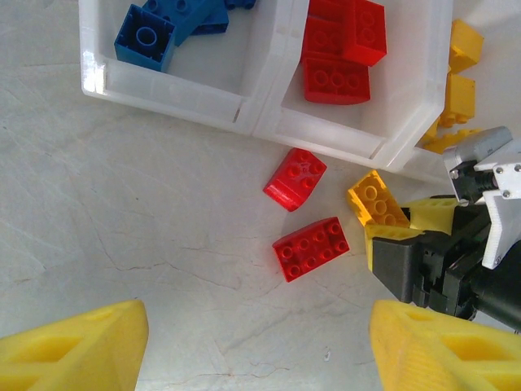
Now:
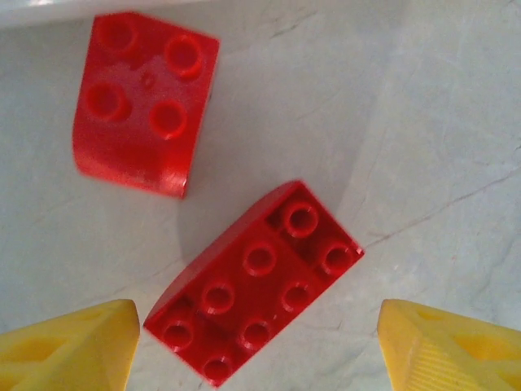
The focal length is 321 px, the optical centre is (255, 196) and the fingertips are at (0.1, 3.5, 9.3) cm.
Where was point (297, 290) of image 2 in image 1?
[328, 251]
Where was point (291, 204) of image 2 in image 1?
[333, 222]
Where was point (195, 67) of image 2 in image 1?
[320, 172]
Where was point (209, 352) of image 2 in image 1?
[293, 263]
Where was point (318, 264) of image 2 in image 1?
[335, 246]
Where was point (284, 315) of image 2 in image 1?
[321, 260]
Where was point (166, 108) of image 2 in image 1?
[309, 179]
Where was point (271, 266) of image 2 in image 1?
[322, 240]
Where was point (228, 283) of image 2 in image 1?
[308, 240]
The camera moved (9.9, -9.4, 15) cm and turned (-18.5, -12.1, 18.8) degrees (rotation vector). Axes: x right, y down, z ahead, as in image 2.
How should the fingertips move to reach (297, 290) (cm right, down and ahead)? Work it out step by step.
In image 1: (328, 251)
Lens distortion: small
Corrected for the turn = (328, 251) rotated by (18.5, 12.1, -18.8) degrees = (402, 107)
Shift in y = 107 − 290 = -183 px
Pixels from centre = 107 − 196 = -89 px
Depth = (focal length × move down − pixels from centre × move ahead) ÷ shift = (321 × (-9.4) − (-89) × 15) ÷ (-183) = (-3017.4 − (-1335)) ÷ (-183) = -1682.4 ÷ (-183) = 9.2 cm
Right of the camera = (x − centre x) × depth ÷ focal length = (297 − 255) × 9.2 ÷ 321 = 1.2 cm
Down from the camera = (y − centre y) × depth ÷ focal length = (290 − 196) × 9.2 ÷ 321 = 2.7 cm
Offset = (right, down, depth) − fingertips = (1.2, 2.7, 9.2) − (0.1, 3.5, 9.3) = (1.1, -0.8, -0.1) cm
Is that point where the fingertips would close? yes
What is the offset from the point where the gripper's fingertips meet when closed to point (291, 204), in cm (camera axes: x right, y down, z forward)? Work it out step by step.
In image 1: (333, 222)
Lens distortion: small
Corrected for the turn = (333, 222) rotated by (18.5, 12.1, -18.8) degrees = (401, 73)
Shift in y = 73 − 204 = -131 px
Pixels from centre = 73 − 196 = -123 px
Depth = (focal length × move down − pixels from centre × move ahead) ÷ shift = (321 × (-9.4) − (-123) × 15) ÷ (-131) = (-3017.4 − (-1845)) ÷ (-131) = -1172.4 ÷ (-131) = 8.9 cm
Right of the camera = (x − centre x) × depth ÷ focal length = (291 − 255) × 8.9 ÷ 321 = 1.0 cm
Down from the camera = (y − centre y) × depth ÷ focal length = (204 − 196) × 8.9 ÷ 321 = 0.2 cm
Offset = (right, down, depth) − fingertips = (1.0, 0.2, 8.9) − (0.1, 3.5, 9.3) = (0.9, -3.3, -0.4) cm
Is that point where the fingertips would close? no
